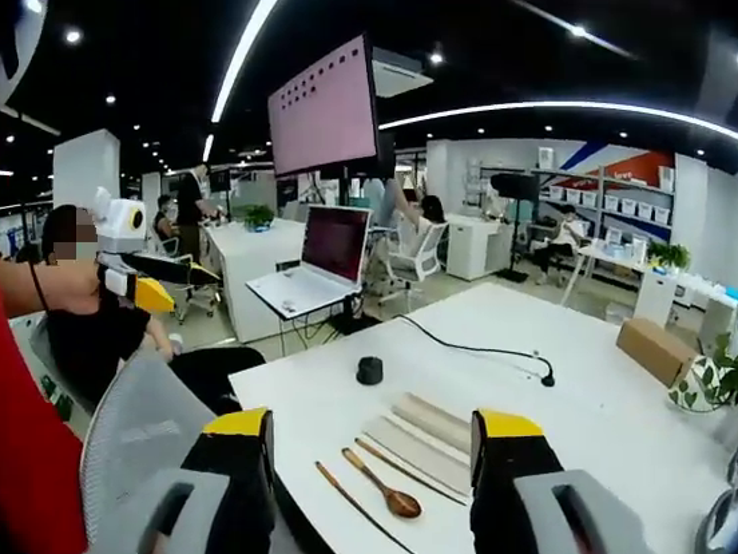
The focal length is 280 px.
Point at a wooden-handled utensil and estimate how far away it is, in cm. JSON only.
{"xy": [320, 466], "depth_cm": 40.2}
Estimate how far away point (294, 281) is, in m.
0.955
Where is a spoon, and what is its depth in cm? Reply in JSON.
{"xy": [403, 503], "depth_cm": 32.2}
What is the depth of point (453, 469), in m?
0.388
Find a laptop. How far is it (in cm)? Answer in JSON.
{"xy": [326, 276], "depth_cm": 97.1}
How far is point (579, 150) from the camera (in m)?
4.007
